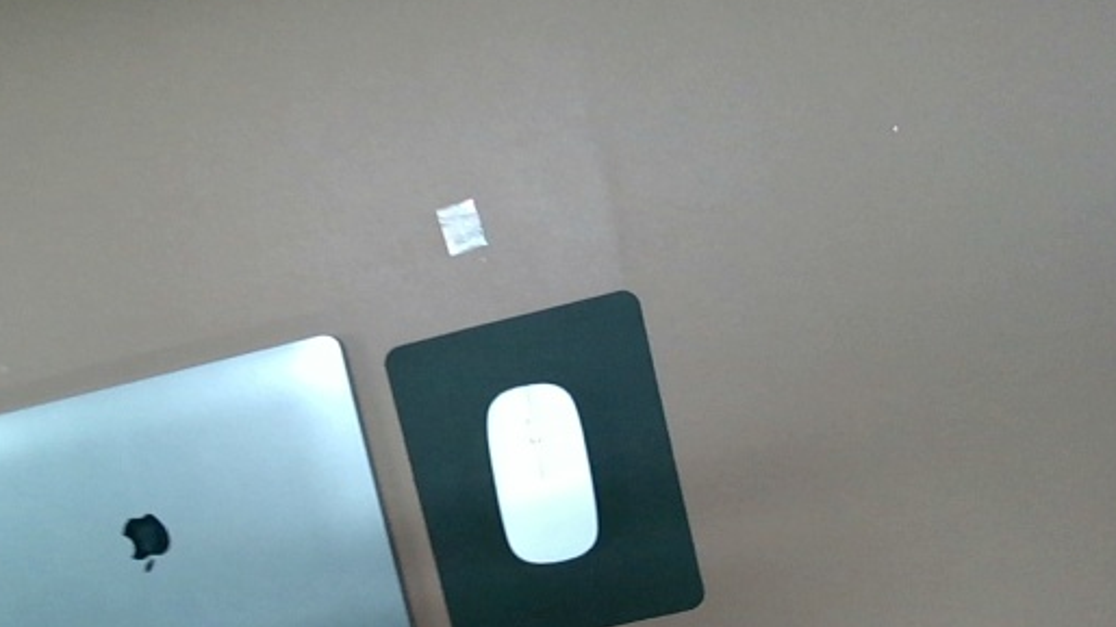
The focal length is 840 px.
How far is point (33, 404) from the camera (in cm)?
55.6
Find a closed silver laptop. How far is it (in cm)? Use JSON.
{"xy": [166, 528], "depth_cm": 54.6}
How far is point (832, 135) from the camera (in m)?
0.503
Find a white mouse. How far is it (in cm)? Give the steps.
Pixel: (541, 476)
Edge pixels: (525, 384), (558, 561)
Apparent size = sqrt((558 - 525)**2 + (561 - 384)**2) = 180 px
Physical size ~ 11.5 cm
Distance = focal length * physical size / apparent size = 840 * 11.5 / 180 = 53.7 cm
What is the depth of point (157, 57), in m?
0.525
